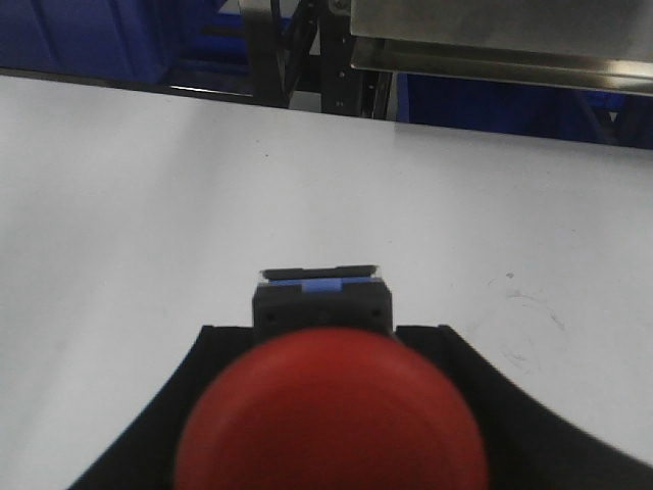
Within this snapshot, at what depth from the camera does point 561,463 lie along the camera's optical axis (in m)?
0.069

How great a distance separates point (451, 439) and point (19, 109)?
61.8 cm

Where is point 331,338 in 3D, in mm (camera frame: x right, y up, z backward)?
(1, -18, -83)

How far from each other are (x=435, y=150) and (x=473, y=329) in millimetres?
198

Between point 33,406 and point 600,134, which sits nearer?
point 33,406

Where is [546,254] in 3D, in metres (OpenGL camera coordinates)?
(0.198, -0.024, -0.456)

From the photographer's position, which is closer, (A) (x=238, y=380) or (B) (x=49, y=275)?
(A) (x=238, y=380)

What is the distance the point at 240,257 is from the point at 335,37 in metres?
0.322

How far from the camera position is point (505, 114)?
3.514 ft

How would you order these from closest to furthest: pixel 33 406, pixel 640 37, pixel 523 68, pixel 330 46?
pixel 33 406, pixel 640 37, pixel 523 68, pixel 330 46

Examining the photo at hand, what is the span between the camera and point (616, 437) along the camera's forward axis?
0.373m

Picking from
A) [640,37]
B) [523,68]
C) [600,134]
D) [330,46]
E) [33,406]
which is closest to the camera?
[33,406]

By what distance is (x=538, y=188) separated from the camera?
500mm

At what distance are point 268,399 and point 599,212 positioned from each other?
1.606ft

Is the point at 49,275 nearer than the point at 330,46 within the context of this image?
Yes

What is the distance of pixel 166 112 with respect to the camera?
0.557m

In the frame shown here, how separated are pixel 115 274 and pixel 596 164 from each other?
477 mm

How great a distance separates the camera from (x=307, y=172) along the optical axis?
509 mm

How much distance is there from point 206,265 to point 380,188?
182 millimetres

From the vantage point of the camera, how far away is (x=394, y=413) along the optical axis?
0.247ft

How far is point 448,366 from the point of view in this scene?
0.358ft

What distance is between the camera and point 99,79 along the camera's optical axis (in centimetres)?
65.5

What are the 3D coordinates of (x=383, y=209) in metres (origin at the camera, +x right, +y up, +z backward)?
(0.055, 0.017, -0.483)
